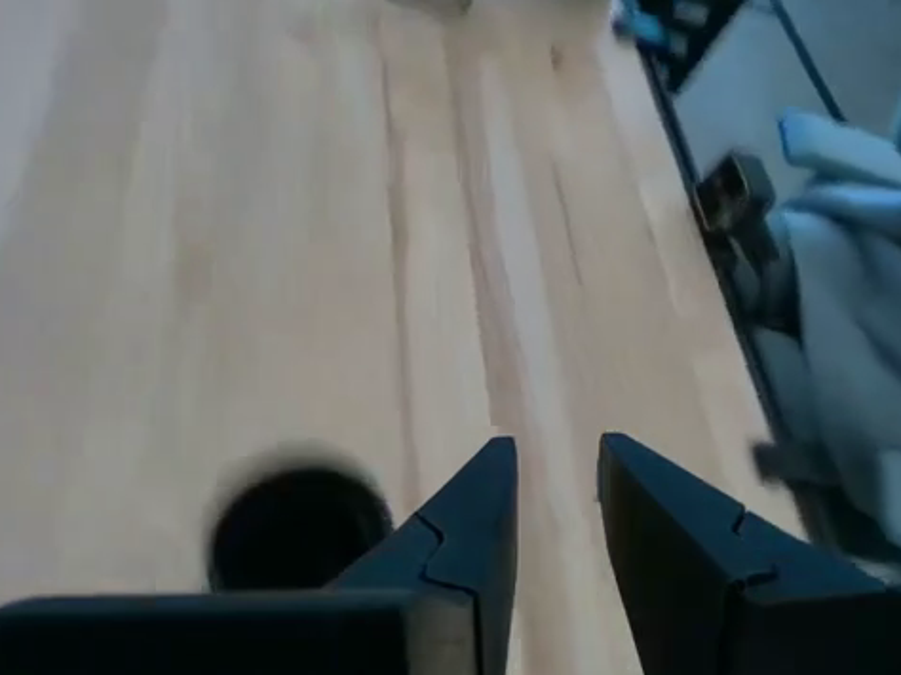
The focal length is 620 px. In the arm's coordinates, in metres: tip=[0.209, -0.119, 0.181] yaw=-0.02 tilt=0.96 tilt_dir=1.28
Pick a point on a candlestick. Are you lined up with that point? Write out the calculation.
Candlestick: at (289, 527)
Where the gripper would land if it went straight down: (361, 618)
Offset right in the image ≈ -0.036 m
Offset up in the image ≈ 0.035 m
Image right, in the arm's axes = (cos(yaw), sin(yaw)) = (cos(-0.02), sin(-0.02)) = (1.000, -0.020)
Image up, in the arm's axes = (-sin(yaw), cos(yaw)) = (0.020, 1.000)
Move = offset right × image right + offset up × image up = -0.036 × (1.000, -0.020) + 0.035 × (0.020, 1.000) = (-0.035, 0.036) m
Target = tip + move = (0.209, -0.119) + (-0.035, 0.036) = (0.174, -0.083) m
Length of the move = √((-0.035)² + 0.036²) = 0.050 m
Lined up (within 0.02 m)? 0.050 ≥ 0.02, so no
